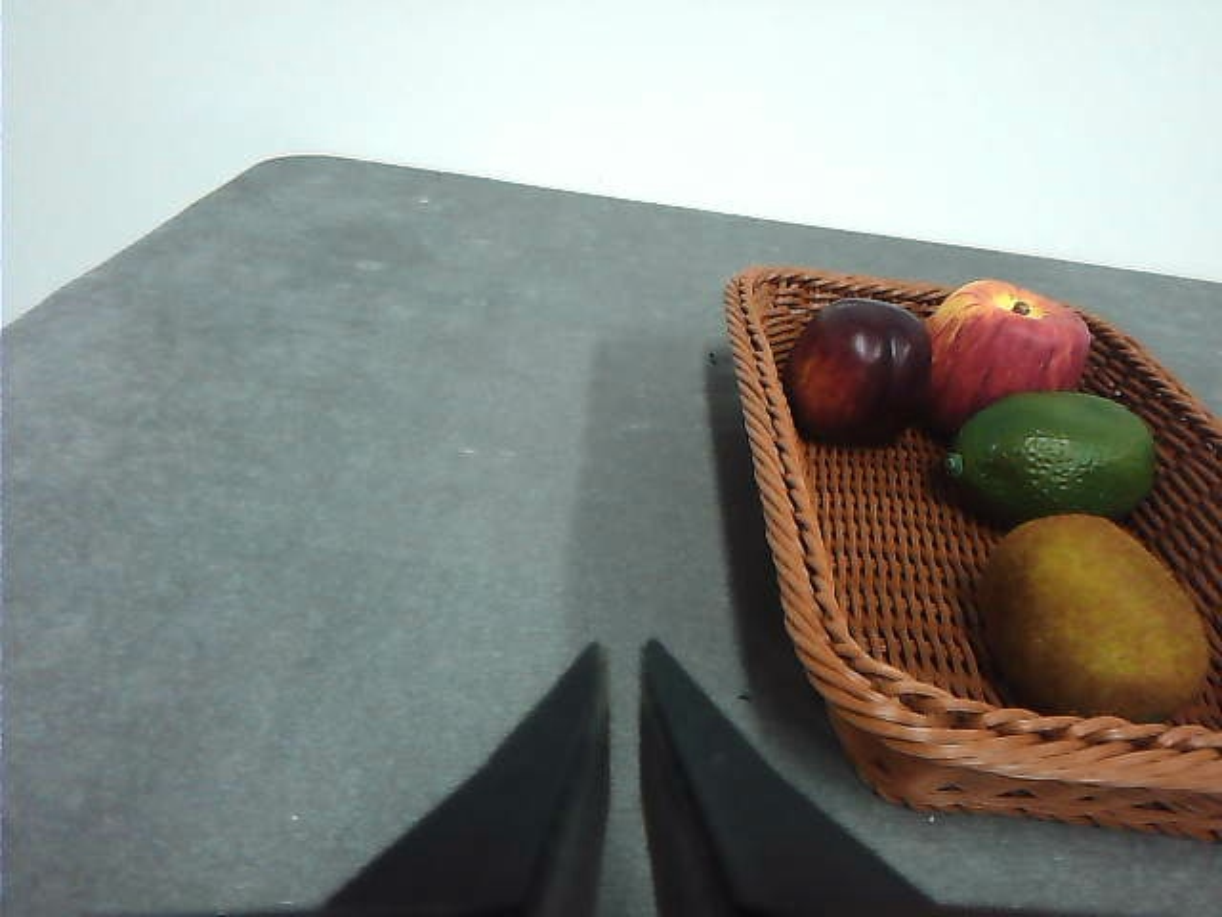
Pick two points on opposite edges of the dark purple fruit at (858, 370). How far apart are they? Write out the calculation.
Actual size ≈ 6.4 cm
Opposite edges: (858, 298), (858, 444)
Apparent size = 444 − 298 = 146 px
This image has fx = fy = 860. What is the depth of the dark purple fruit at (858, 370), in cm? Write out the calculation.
Depth = focal length × actual size ÷ apparent size = 860 × 6.4 ÷ 146 = 37.7 cm
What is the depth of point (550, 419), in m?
0.397
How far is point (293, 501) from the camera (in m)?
0.322
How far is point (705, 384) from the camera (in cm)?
44.6
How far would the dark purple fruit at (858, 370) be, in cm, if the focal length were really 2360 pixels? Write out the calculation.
Depth = focal length × actual size ÷ apparent size = 2360 × 6.4 ÷ 146 = 103.5 cm
